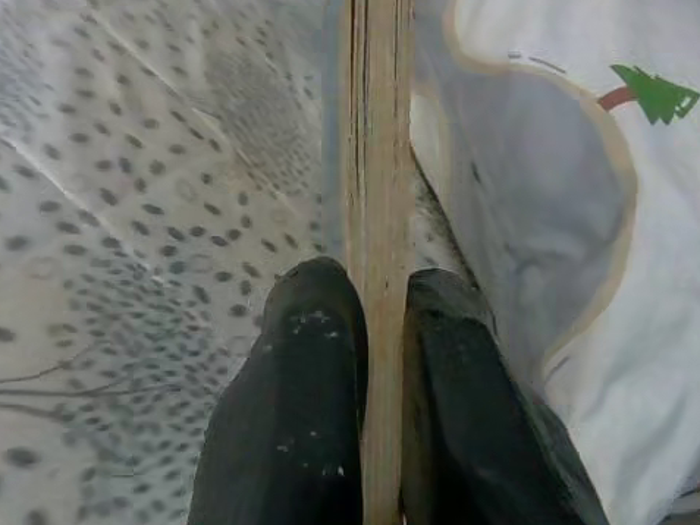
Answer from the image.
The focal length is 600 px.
Which is further into the scene, the spot at pixel <66, 421> or the spot at pixel <153, 100>? Reply in plain English. Answer: Comparing the spot at pixel <153, 100> and the spot at pixel <66, 421>, the more distant object is the spot at pixel <153, 100>.
Calculate the distance from the spot at pixel <66, 421> to the spot at pixel <185, 430>. I need it in centimetres. Reply in plain English. Answer: The 3D distance between the spot at pixel <66, 421> and the spot at pixel <185, 430> comes to 3.7 cm.
Of the spot at pixel <693, 307> and the spot at pixel <185, 430>, which one is farther from the camera? Reply in plain English. Answer: Between the spot at pixel <185, 430> and the spot at pixel <693, 307>, the object deeper in the scene is the spot at pixel <693, 307>.
Could you check which is nearer to the camera, the spot at pixel <524, 88> or the spot at pixel <192, 342>? Reply in plain English. Answer: For the spot at pixel <524, 88> versus the spot at pixel <192, 342>, closer to the camera is the spot at pixel <192, 342>.
What's the depth to the spot at pixel <600, 453> (centimetres)? Reply in plain English. Answer: Along the camera's viewing axis, the spot at pixel <600, 453> is 23.9 cm out.
I'm wondering how far the spot at pixel <600, 453> is from the spot at pixel <192, 342>. I need it in centimetres. Reply in plain English. Answer: The direct distance between the spot at pixel <192, 342> and the spot at pixel <600, 453> works out to 16.4 cm.
